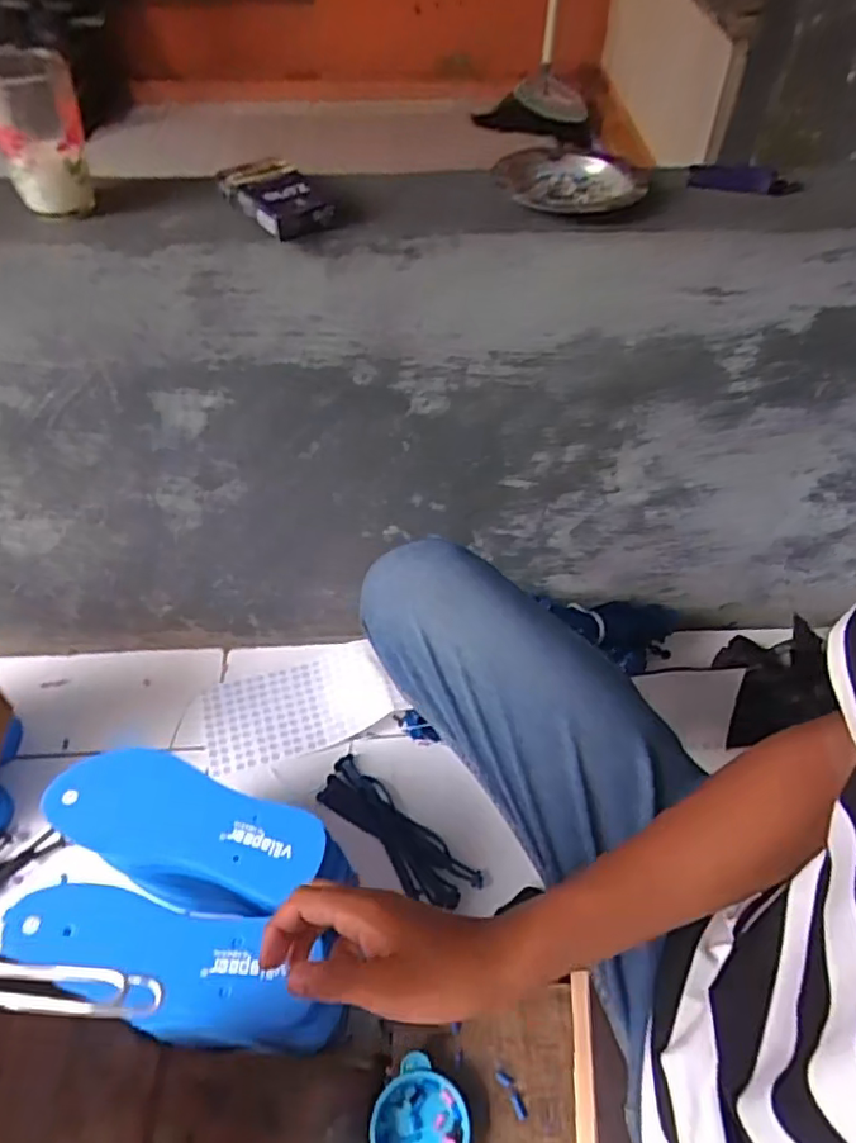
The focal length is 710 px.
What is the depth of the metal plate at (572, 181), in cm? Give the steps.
Opposite edges: (498, 181), (648, 181)
Physical size ≈ 12.0 cm
Size in pixels = 648 - 498 = 150 px
Distance = focal length × physical size / size in pixels = 710 × 12.0 / 150 = 56.8 cm
